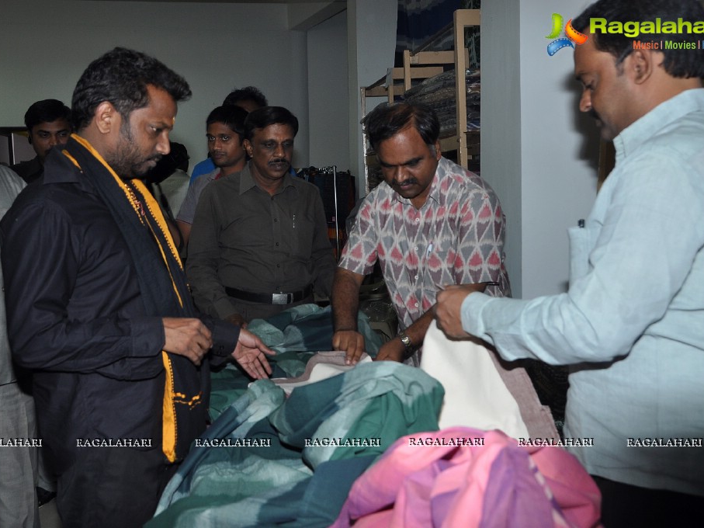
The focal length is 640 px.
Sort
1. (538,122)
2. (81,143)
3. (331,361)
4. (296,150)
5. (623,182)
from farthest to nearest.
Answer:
(296,150), (538,122), (331,361), (81,143), (623,182)

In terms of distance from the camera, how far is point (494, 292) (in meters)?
2.22

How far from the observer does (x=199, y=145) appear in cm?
820

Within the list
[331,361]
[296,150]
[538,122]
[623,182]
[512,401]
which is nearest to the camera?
[623,182]

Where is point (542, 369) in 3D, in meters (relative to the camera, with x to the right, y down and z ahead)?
(0.64, 0.35, 2.14)

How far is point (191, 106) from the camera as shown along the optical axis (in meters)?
8.16

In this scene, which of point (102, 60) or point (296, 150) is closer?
point (102, 60)

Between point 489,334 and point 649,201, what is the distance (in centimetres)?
40

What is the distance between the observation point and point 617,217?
1.12 metres

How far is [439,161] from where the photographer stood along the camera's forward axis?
233 cm

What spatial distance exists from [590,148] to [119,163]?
1.85 metres

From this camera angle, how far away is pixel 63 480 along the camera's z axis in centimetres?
163

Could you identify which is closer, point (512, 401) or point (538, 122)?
point (512, 401)

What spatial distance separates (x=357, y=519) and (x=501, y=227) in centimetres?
134

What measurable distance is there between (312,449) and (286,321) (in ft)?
3.82

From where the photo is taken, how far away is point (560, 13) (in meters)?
2.55

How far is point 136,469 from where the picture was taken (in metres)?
1.62

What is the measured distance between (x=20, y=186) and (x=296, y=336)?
4.54 feet

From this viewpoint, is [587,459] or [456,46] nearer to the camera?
[587,459]

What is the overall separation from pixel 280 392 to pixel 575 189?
5.37ft

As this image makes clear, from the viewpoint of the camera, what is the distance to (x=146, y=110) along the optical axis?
1742mm

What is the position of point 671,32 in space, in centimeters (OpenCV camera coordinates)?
(60, -43, 120)

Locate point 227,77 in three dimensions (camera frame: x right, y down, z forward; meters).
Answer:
(-1.63, -2.43, 8.30)
